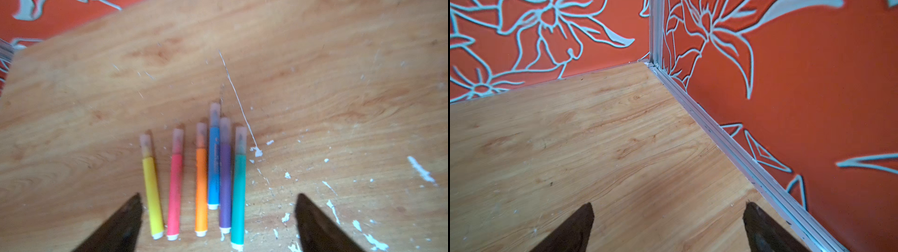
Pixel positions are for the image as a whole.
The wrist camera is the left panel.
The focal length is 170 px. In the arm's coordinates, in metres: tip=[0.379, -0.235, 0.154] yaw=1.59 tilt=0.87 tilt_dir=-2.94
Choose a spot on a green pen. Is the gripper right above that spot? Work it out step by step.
Green pen: pixel (241, 139)
Where the gripper would land: (235, 191)
Offset right in the image ≈ 0.011 m
Offset up in the image ≈ 0.062 m
Image right, in the arm's axes = (cos(yaw), sin(yaw)) = (cos(1.59), sin(1.59)) = (-0.019, 1.000)
Image up, in the arm's axes = (-sin(yaw), cos(yaw)) = (-1.000, -0.019)
Move = offset right × image right + offset up × image up = 0.011 × (-0.019, 1.000) + 0.062 × (-1.000, -0.019) = (-0.062, 0.010) m
Target = tip + move = (0.379, -0.235) + (-0.062, 0.010) = (0.317, -0.225) m
Length of the move = √((-0.062)² + 0.010²) = 0.063 m
Lined up (within 0.02 m)? 0.063 ≥ 0.02, so no
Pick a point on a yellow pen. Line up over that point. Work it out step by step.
Yellow pen: pixel (145, 145)
Where the gripper would land: (235, 191)
Offset right in the image ≈ -0.137 m
Offset up in the image ≈ 0.062 m
Image right, in the arm's axes = (cos(yaw), sin(yaw)) = (cos(1.59), sin(1.59)) = (-0.019, 1.000)
Image up, in the arm's axes = (-sin(yaw), cos(yaw)) = (-1.000, -0.019)
Move = offset right × image right + offset up × image up = -0.137 × (-0.019, 1.000) + 0.062 × (-1.000, -0.019) = (-0.059, -0.138) m
Target = tip + move = (0.379, -0.235) + (-0.059, -0.138) = (0.320, -0.373) m
Length of the move = √((-0.059)² + (-0.138)²) = 0.150 m
Lined up before the move (within 0.02 m)? 0.150 ≥ 0.02, so no
